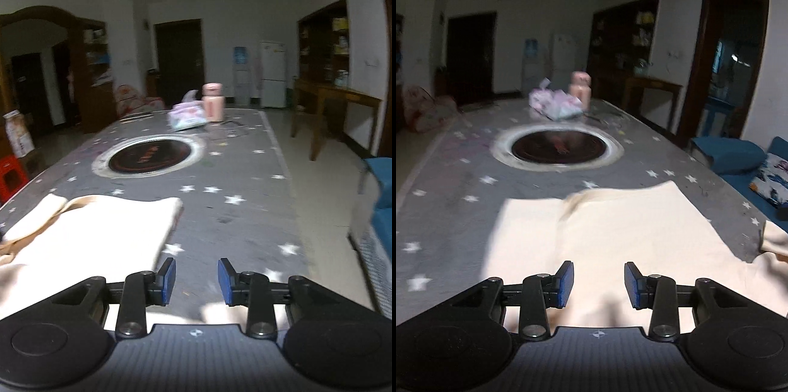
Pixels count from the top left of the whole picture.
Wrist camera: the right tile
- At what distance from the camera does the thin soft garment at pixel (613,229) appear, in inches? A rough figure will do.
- 11 inches
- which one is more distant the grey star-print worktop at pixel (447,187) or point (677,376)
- the grey star-print worktop at pixel (447,187)
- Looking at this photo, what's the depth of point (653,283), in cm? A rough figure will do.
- 10 centimetres
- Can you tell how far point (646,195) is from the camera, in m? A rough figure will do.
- 0.36 metres
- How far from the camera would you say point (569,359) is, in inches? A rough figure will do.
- 2 inches
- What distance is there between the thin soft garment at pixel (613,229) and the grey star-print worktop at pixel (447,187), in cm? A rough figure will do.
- 30 centimetres
